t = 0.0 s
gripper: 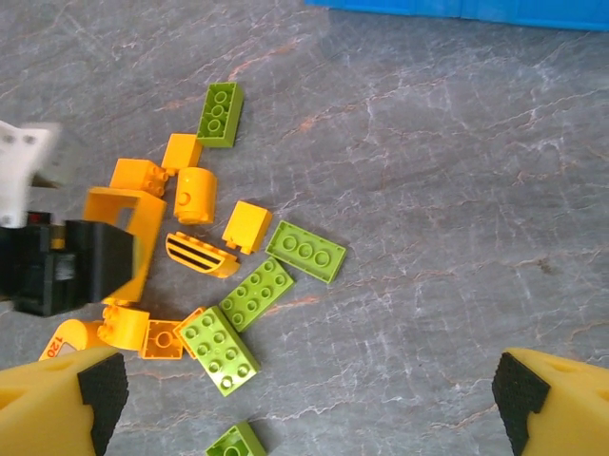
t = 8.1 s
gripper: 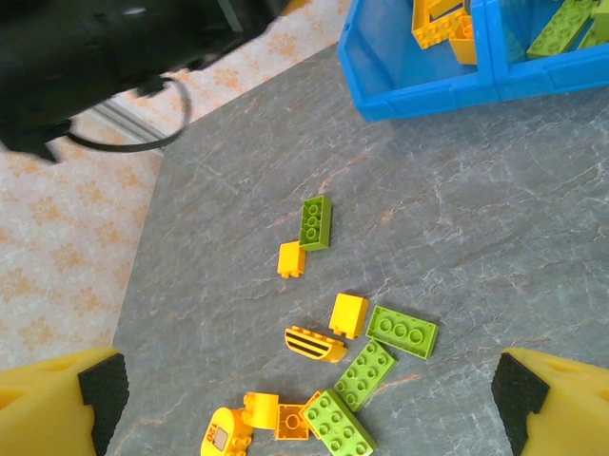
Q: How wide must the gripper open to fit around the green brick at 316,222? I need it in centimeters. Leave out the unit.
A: 3.8
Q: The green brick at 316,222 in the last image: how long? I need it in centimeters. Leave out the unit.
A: 6.9
